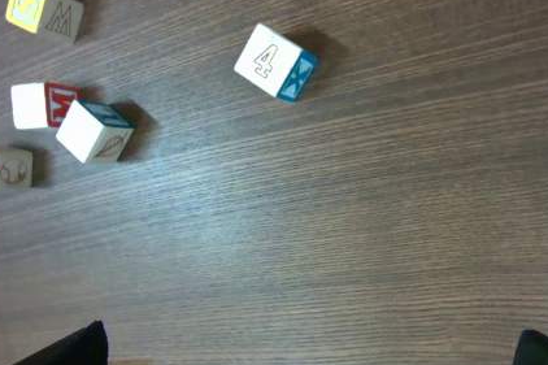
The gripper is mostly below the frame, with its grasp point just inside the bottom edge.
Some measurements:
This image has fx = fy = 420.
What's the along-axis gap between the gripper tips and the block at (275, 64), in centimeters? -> 16.5
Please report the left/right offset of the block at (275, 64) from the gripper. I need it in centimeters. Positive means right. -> -2.0
